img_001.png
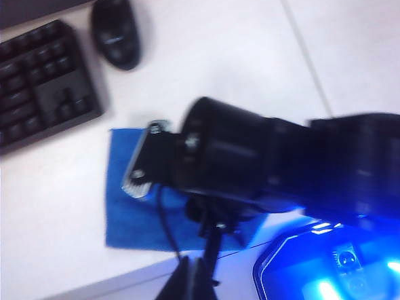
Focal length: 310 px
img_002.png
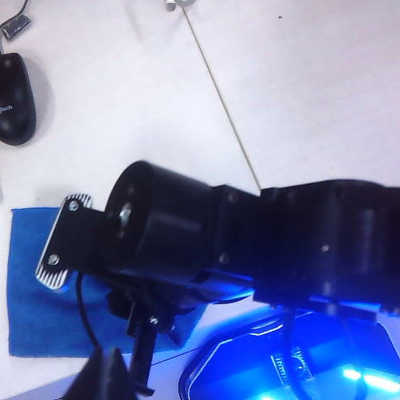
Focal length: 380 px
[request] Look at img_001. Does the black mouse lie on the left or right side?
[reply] left
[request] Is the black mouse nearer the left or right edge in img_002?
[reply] left
